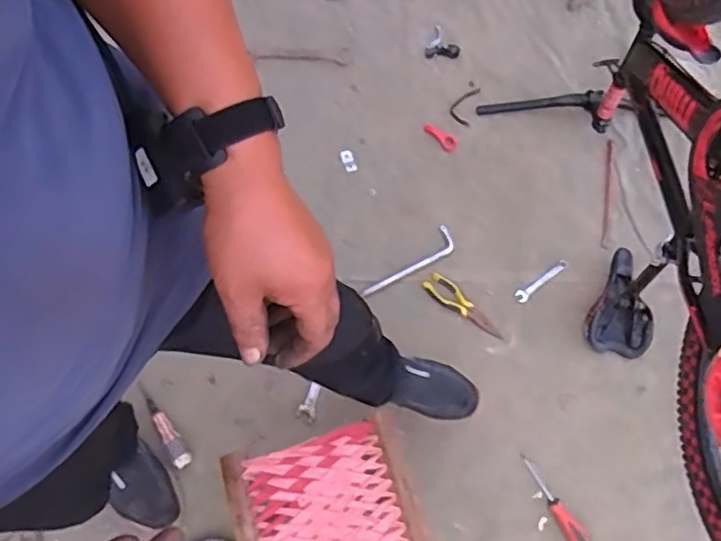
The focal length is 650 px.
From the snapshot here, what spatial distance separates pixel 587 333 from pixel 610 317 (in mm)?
56

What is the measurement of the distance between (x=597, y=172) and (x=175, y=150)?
1.243m

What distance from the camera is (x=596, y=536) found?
1.158m

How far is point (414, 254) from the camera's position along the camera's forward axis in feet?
4.485

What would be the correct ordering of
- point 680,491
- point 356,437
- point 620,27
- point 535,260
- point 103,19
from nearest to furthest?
point 103,19 < point 356,437 < point 680,491 < point 535,260 < point 620,27

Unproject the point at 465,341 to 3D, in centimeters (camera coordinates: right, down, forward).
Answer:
(21.3, 14.3, 131.1)

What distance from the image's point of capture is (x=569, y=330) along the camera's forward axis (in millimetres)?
1308

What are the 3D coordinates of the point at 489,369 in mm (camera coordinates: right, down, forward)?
(256, 196, 1285)

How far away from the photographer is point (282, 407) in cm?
125.4

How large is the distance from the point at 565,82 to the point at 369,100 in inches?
18.62

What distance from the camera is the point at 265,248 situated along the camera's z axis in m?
0.402

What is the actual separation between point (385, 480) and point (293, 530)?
0.142 meters

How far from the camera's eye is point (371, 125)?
1.510 metres

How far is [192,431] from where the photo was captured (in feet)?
3.985

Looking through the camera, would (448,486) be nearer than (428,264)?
Yes

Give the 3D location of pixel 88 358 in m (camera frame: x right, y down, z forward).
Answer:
(-0.158, 0.051, 0.382)

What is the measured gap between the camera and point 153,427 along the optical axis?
1175 mm

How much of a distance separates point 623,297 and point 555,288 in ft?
0.446

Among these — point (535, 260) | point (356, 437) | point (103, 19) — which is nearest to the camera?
point (103, 19)

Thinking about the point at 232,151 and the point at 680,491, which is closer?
the point at 232,151

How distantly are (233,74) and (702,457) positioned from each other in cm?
91.8

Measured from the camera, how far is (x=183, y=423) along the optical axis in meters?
1.218

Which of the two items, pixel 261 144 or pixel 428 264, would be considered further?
pixel 428 264
